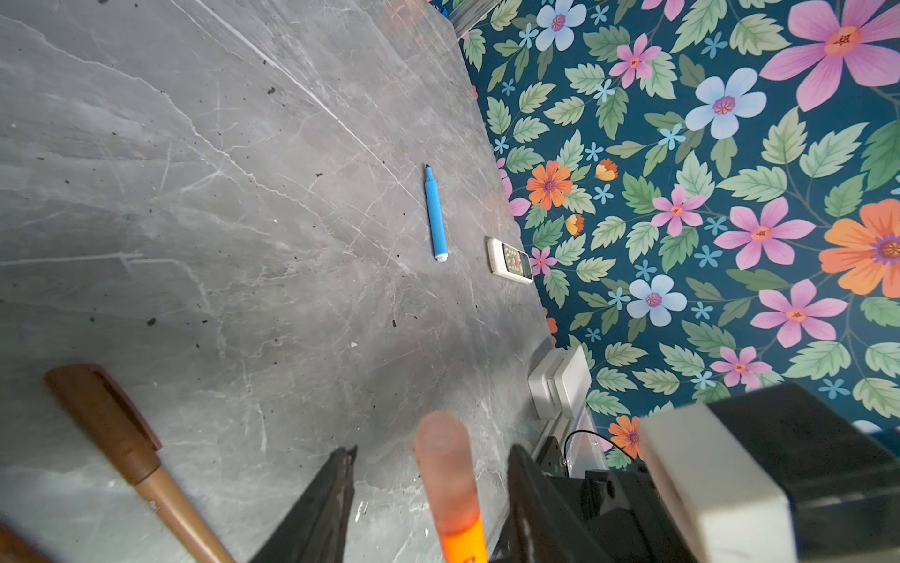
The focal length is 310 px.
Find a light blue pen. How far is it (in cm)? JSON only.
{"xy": [438, 239], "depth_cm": 37.8}
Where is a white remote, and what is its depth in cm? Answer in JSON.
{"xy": [511, 264], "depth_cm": 50.8}
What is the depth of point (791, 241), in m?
0.460
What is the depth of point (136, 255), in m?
0.170
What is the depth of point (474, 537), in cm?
10.0
